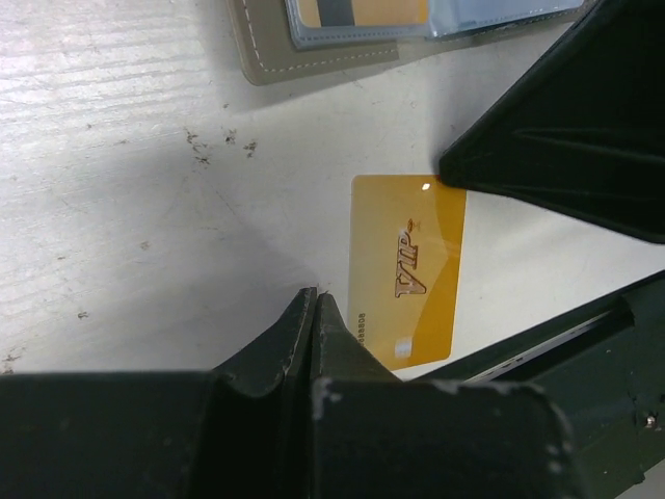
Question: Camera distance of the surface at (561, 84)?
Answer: Looks like 11.2 cm.

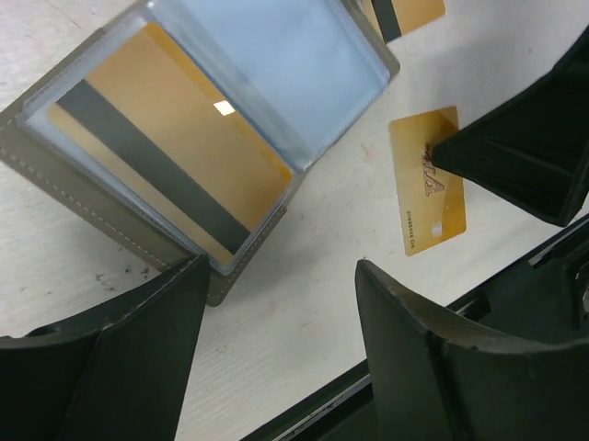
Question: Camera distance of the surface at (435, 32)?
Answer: Looks like 20.6 cm.

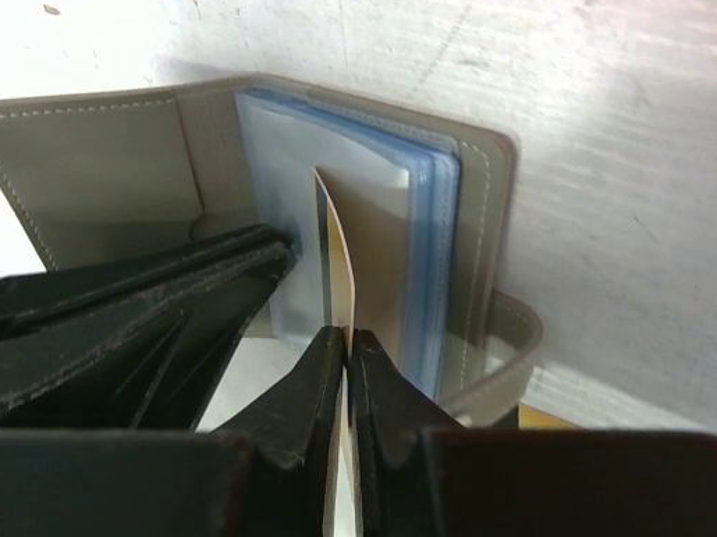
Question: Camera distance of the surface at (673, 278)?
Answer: Looks like 10.8 cm.

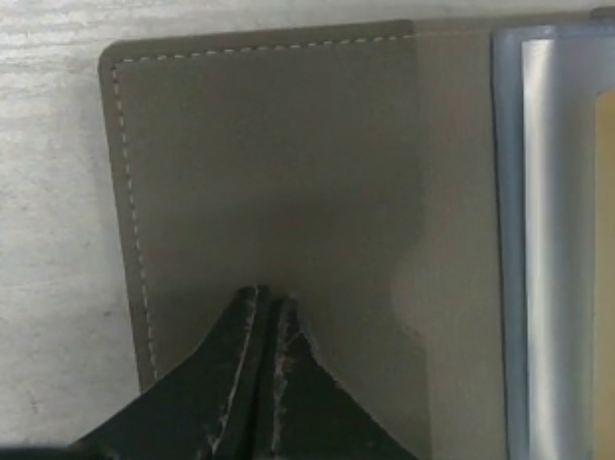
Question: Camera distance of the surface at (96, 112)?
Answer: Looks like 14.6 cm.

